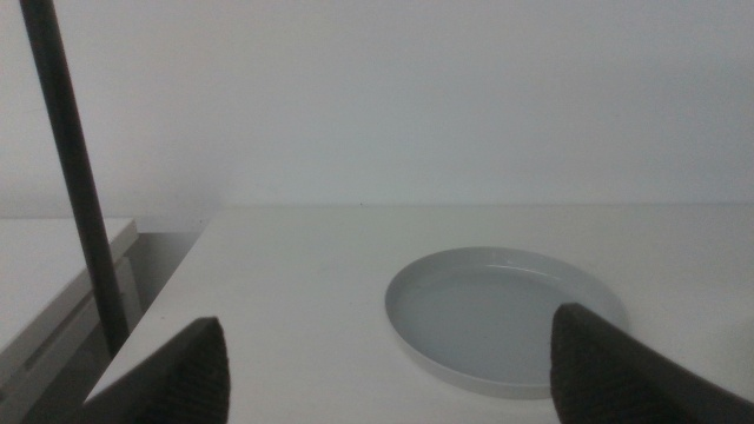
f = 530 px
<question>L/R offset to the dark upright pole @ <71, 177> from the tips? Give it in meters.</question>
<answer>0.226m left.</answer>
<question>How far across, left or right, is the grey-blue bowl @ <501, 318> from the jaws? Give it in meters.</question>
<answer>0.094m right.</answer>
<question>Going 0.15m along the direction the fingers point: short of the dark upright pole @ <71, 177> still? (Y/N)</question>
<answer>Y.</answer>
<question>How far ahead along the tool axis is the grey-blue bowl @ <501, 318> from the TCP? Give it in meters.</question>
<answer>Approx. 0.259m.</answer>
